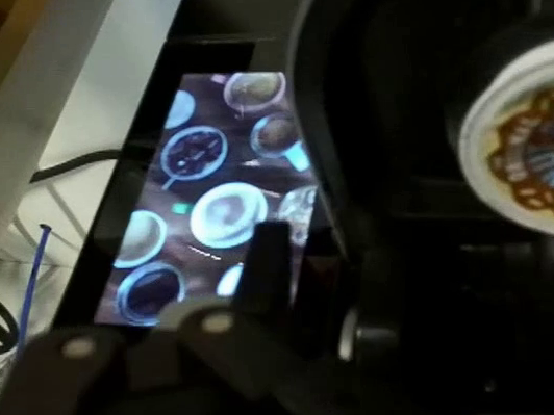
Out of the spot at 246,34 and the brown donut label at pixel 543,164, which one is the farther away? The spot at 246,34, by depth.
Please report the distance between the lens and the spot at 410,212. Depth: 17.8 cm.
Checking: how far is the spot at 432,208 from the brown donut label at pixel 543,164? Somewhere around 4.2 cm.
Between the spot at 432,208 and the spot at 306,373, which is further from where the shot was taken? The spot at 432,208 is farther.
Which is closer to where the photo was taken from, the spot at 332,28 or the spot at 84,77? The spot at 332,28.
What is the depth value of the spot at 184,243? That's 22.5 cm.
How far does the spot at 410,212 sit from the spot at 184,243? They're about 7.5 cm apart.
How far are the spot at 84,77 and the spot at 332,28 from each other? Straight line: 54.7 cm.
